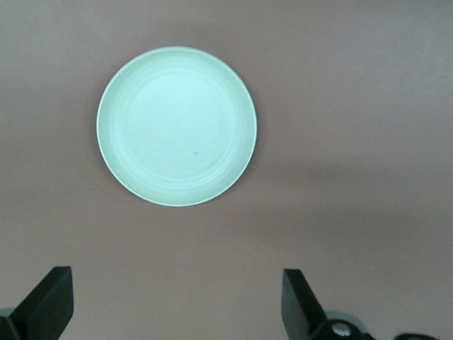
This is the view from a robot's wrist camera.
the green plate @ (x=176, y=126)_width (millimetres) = 225
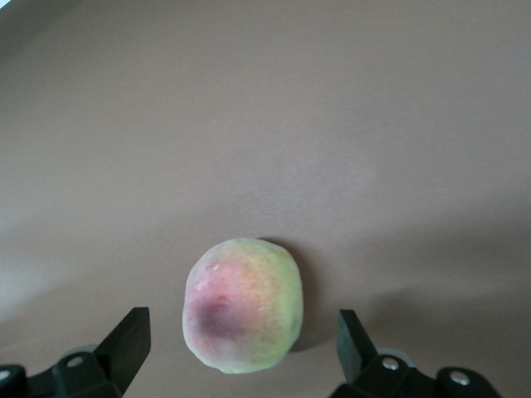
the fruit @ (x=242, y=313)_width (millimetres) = 67
